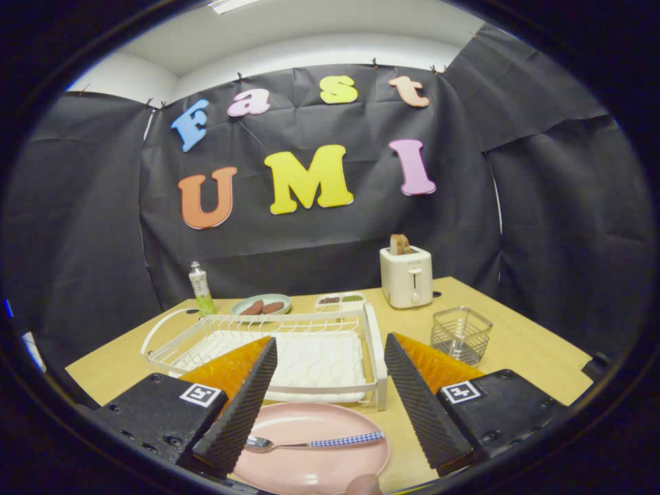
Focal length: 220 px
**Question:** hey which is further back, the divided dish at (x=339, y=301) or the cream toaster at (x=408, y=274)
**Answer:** the divided dish

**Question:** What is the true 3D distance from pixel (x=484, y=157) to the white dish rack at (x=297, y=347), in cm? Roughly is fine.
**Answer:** 119 centimeters

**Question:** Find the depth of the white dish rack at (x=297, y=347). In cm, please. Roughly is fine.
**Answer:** 42 centimeters

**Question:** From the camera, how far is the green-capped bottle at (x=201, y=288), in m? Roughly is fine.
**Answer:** 0.65 meters

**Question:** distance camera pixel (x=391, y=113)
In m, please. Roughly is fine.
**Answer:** 0.86 meters

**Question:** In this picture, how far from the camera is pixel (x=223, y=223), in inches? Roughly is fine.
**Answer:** 36 inches

